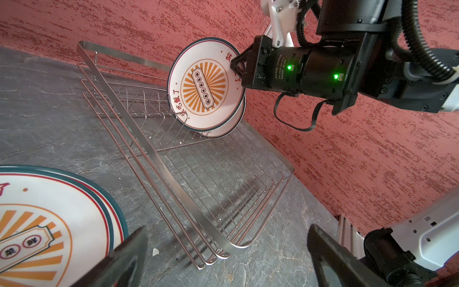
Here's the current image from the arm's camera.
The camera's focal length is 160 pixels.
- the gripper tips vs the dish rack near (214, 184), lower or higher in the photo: Lower
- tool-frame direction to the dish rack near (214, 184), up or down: Down
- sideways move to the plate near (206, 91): 42 millimetres left
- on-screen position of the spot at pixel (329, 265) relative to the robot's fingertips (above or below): Below
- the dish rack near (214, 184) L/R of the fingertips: Left
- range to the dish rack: 368 millimetres
